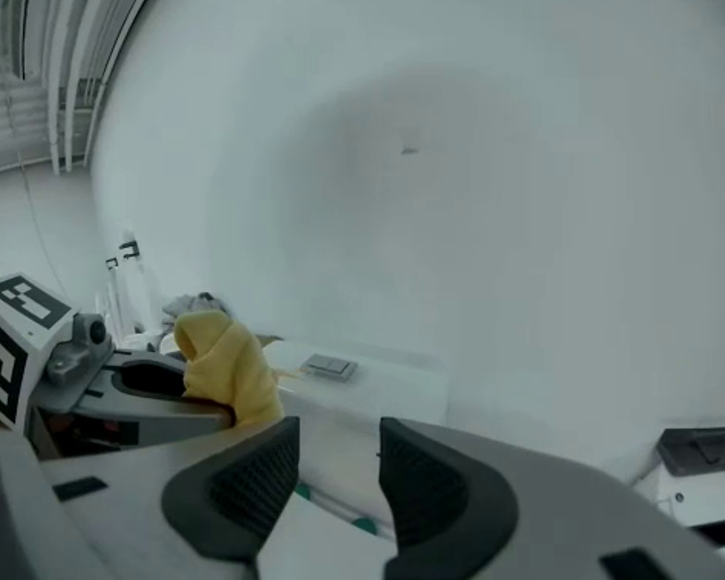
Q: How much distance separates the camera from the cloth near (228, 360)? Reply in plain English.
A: The image puts the cloth near (228, 360) at a depth of 127 mm.
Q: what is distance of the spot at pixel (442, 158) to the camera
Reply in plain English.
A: The depth of the spot at pixel (442, 158) is 334 mm.
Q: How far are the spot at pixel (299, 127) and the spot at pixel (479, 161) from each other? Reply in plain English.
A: The straight-line distance between the spot at pixel (299, 127) and the spot at pixel (479, 161) is 352 mm.
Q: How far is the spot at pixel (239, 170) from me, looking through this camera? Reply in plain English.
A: From the viewpoint of this photo, the spot at pixel (239, 170) is 523 mm away.
